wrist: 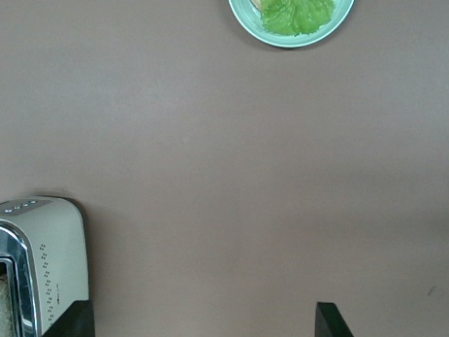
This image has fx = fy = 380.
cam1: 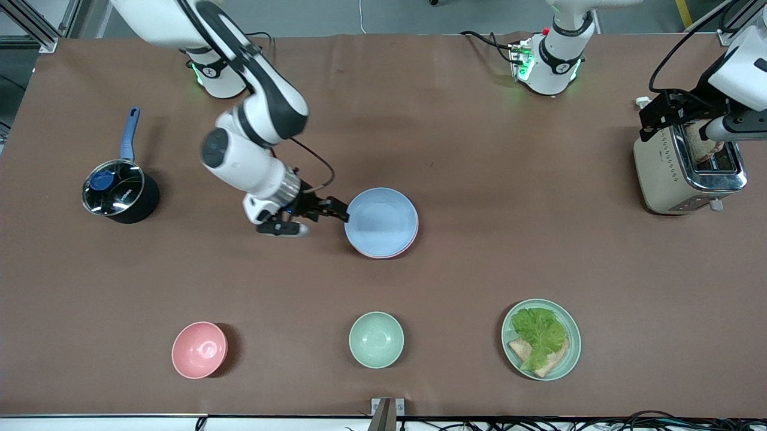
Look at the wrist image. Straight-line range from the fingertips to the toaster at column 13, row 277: 43.1 cm.
